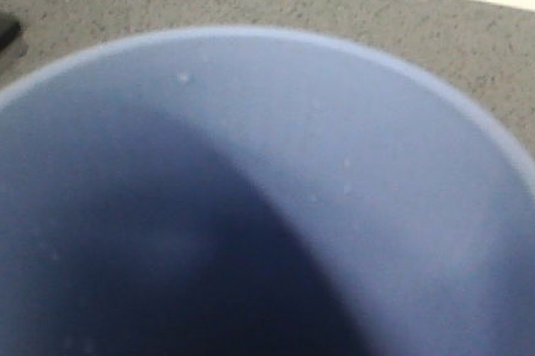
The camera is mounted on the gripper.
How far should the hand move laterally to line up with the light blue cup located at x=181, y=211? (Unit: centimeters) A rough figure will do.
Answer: left by 2
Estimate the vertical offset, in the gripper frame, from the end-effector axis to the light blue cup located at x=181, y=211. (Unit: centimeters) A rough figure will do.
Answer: up by 2
